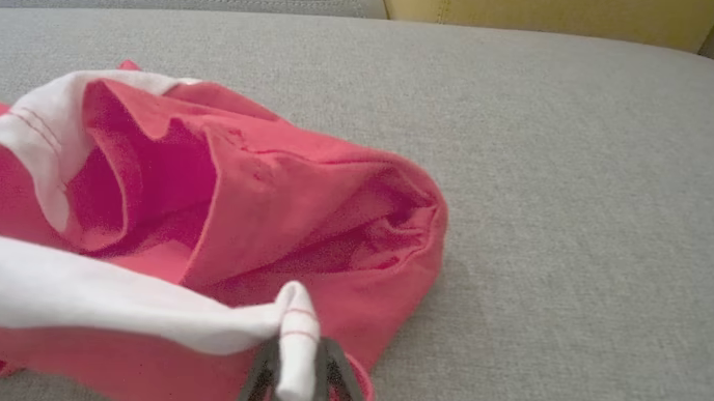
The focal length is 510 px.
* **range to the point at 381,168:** 16.1 cm
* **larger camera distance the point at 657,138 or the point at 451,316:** the point at 657,138
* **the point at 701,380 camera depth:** 17.8 cm
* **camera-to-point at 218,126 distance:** 14.0 cm
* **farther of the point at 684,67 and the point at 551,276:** the point at 684,67
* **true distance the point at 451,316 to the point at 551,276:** 4.8 cm
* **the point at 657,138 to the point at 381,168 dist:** 20.8 cm
